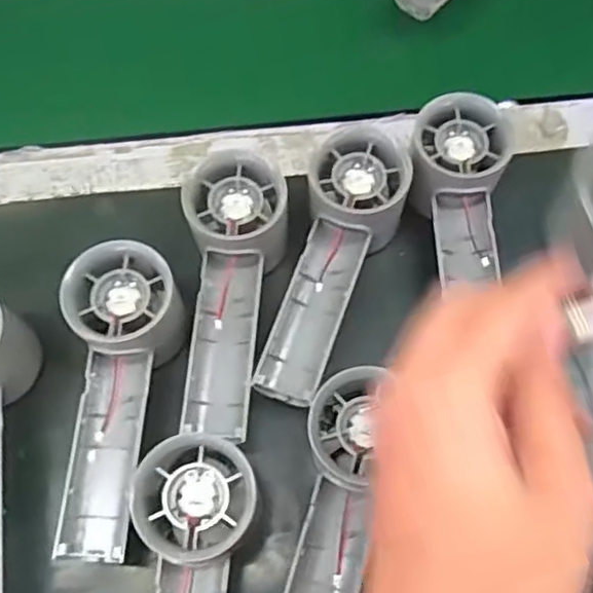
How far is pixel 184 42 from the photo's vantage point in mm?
955

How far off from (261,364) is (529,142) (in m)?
0.240

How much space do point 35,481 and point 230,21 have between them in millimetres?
775

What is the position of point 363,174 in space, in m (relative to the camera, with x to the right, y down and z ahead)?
(0.038, -0.069, 0.368)

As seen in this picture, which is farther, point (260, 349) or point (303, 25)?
point (303, 25)

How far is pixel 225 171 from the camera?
0.362 meters

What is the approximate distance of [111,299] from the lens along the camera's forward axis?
13.41 inches

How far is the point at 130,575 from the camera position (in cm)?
33.2

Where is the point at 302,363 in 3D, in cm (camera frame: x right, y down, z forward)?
(0.3, 3.7, 34.8)

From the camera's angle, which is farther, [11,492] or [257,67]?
[257,67]

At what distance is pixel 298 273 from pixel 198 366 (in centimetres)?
7.6

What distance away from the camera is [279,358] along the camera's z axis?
347 mm

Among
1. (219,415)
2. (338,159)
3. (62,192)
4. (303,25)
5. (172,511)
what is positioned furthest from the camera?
(303,25)

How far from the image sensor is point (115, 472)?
0.329 metres

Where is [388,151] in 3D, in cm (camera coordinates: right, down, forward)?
(5.3, -8.2, 36.6)

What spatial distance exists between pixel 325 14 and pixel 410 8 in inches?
20.54

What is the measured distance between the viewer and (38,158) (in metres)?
0.429

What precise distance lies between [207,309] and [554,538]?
0.231 meters

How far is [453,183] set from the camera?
36.0 cm

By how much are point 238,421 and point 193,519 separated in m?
0.056

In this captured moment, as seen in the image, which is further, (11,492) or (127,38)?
(127,38)

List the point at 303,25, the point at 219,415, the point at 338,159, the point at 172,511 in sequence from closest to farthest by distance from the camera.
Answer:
the point at 172,511 → the point at 219,415 → the point at 338,159 → the point at 303,25

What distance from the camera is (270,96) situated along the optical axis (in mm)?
980
